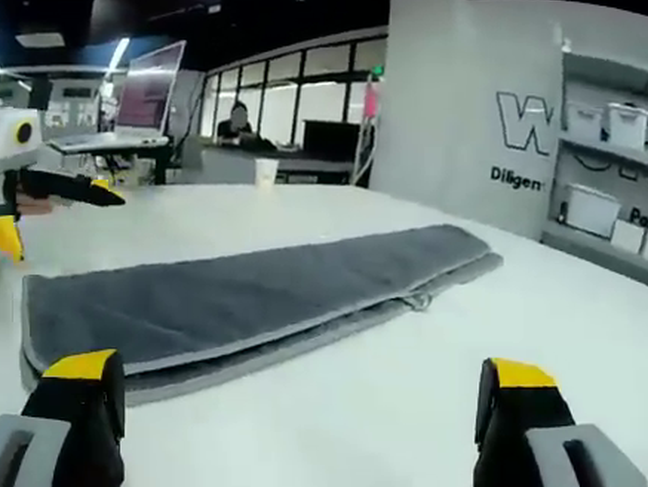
How far is the spot at pixel (175, 267) to the spot at pixel (387, 112)? (in cm) No need to be exact. Reply in plain English.
Answer: I'd say 282 cm.
From the spot at pixel (143, 397), how far is the spot at pixel (420, 189)? (in cm) No need to be exact. Reply in plain English.
Answer: Close to 280 cm.
Depth-wise, the spot at pixel (143, 397) or the spot at pixel (387, 112): which comes first? Reply in plain English.
Answer: The spot at pixel (143, 397) is in front.
Distance of the spot at pixel (420, 189) from the lens? (in cm) No need to be exact. Reply in plain English.
Answer: That's 271 cm.
The spot at pixel (175, 267) vs the spot at pixel (233, 407): how much deeper into the scene is the first? (in cm) No need to be exact. Reply in plain English.
Answer: It's 14 cm deeper.
Which has more distance from the camera: the spot at pixel (421, 147) or the spot at pixel (424, 412)? Reply in plain English.
Answer: It's the spot at pixel (421, 147).
Measure how far the spot at pixel (424, 412) and the spot at pixel (233, 407) are from each other. (in cm) No need to be exact. Reply in plain English.
Answer: The distance is about 13 cm.
